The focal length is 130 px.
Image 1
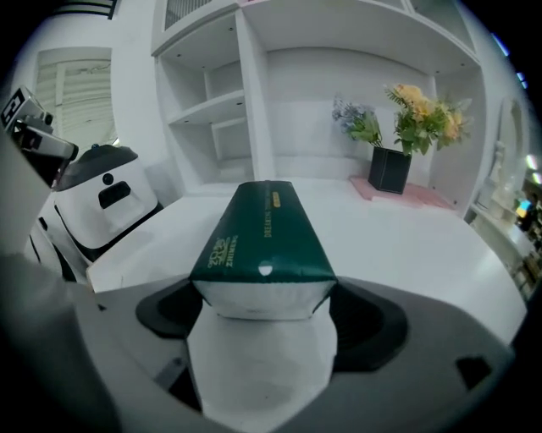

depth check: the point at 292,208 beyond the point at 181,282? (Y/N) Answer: Y
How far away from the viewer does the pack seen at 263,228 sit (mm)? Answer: 107 mm
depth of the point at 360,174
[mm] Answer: 415 mm
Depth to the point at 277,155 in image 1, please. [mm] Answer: 484 mm
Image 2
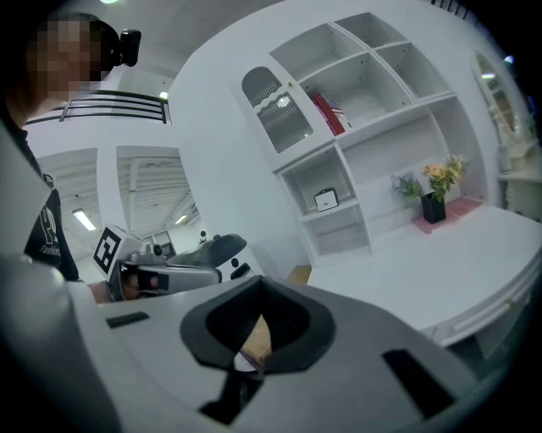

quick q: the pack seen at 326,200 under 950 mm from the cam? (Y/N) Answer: Y
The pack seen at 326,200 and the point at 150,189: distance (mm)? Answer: 3168 mm
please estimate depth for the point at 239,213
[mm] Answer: 1085 mm
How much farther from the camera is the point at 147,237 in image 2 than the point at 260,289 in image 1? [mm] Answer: 4168 mm
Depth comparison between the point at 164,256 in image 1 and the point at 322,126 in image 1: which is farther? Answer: the point at 322,126 in image 1
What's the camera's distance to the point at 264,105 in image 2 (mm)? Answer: 496 mm
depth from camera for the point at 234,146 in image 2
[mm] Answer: 951 mm
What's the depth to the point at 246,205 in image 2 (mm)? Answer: 1031 mm
